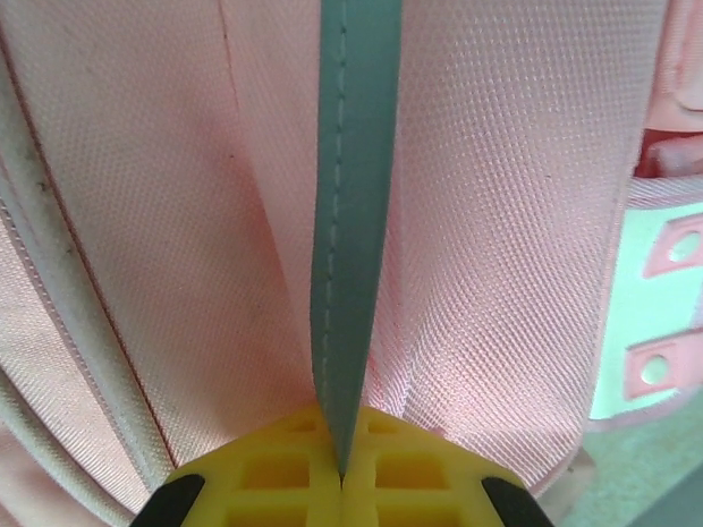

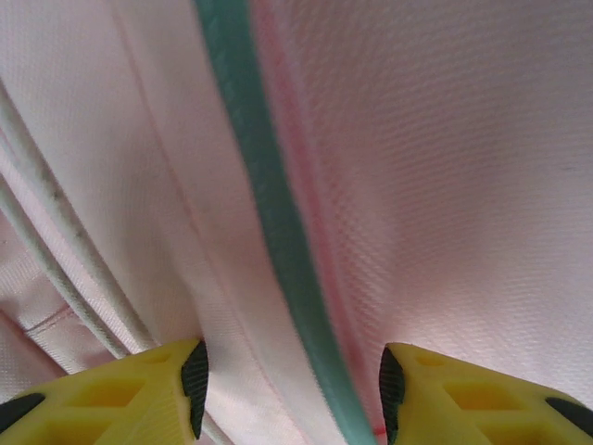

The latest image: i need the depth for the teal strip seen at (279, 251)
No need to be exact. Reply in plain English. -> 84 mm or so.
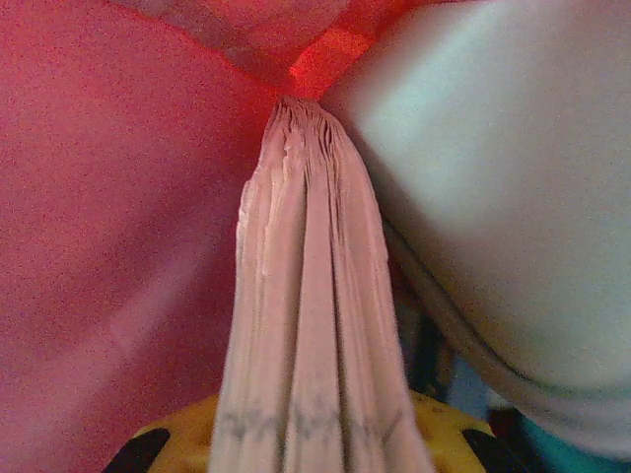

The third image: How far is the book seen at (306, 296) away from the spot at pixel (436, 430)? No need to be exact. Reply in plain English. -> My estimate is 31 mm.
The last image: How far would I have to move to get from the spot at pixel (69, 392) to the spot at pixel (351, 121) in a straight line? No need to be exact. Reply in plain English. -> Roughly 101 mm.
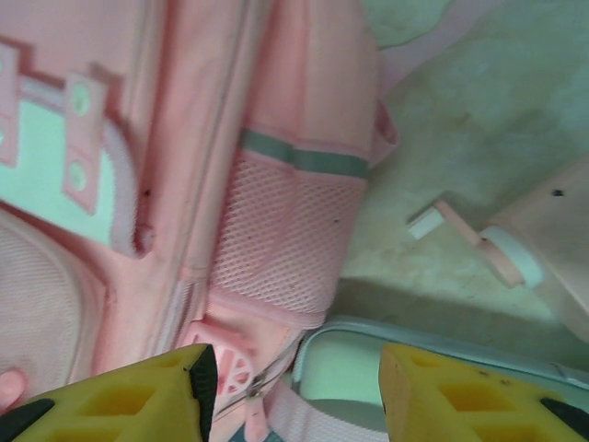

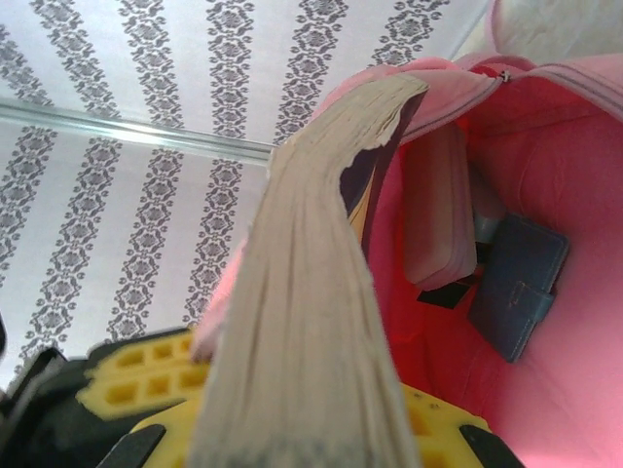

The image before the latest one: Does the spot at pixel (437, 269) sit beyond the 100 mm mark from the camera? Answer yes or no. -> Yes.
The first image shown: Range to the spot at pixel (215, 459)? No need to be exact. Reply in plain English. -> Estimated at 68 mm.
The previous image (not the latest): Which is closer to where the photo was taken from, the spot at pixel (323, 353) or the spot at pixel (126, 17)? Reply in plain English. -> the spot at pixel (126, 17)
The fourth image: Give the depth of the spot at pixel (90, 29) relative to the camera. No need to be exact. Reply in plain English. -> Looks like 149 mm.
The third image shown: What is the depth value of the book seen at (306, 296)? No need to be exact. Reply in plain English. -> It's 66 mm away.
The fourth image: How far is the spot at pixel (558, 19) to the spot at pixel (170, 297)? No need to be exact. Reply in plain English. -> 263 mm
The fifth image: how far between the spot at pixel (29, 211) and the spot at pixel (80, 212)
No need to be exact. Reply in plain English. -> About 93 mm, straight-line.
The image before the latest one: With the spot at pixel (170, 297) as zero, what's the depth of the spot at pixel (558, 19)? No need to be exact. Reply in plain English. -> by 35 mm
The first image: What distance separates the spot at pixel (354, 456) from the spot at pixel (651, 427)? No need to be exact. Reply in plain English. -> Around 573 mm.
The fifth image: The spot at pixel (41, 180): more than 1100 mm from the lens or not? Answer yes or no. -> No.
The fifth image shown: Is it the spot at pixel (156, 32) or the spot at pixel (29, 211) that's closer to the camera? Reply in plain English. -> The closer one is the spot at pixel (156, 32).
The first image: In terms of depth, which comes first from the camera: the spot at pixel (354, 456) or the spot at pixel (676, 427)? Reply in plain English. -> That's the spot at pixel (354, 456).
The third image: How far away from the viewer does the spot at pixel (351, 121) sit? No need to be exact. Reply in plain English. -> It's 93 mm away.
